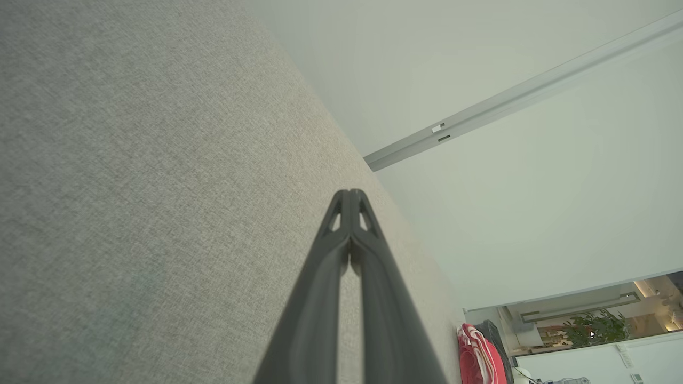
3D dist the surface at (466, 355) to the surface at (625, 273): 107cm
camera range to the surface at (415, 62): 63cm
more distant: the surface at (207, 312) or the surface at (625, 273): The surface at (625, 273)
distance camera to the surface at (414, 226): 99cm
the surface at (510, 127) depth (from camera): 71cm
